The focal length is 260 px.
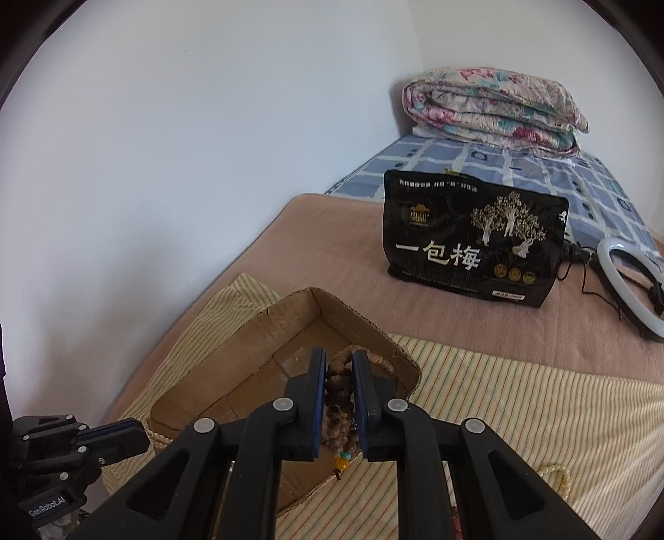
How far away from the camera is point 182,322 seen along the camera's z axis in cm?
39.3

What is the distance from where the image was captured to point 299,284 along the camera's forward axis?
39.6 centimetres

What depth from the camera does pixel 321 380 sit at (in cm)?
9.6

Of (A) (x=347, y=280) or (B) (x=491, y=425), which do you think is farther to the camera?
(A) (x=347, y=280)

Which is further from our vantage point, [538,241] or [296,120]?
[296,120]

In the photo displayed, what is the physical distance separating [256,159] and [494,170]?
24.97 inches

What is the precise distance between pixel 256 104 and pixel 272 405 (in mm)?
538

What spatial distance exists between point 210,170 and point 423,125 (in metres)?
0.83

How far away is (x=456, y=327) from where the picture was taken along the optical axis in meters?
0.29

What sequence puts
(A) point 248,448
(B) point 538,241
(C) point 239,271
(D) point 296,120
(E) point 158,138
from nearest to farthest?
(A) point 248,448
(B) point 538,241
(E) point 158,138
(C) point 239,271
(D) point 296,120

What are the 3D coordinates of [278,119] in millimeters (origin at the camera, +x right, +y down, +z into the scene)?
(-119, -369, 459)

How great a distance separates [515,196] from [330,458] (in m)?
0.34

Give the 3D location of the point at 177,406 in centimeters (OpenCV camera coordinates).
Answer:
(-18.4, 13.8, 23.7)

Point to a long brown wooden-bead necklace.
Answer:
[338,399]

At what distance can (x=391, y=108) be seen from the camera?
79.7 cm

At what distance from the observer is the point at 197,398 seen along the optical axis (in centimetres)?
25.3

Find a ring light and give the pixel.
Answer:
(623,283)

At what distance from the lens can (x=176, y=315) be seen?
16.35 inches

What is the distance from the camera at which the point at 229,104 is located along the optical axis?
35.7 centimetres
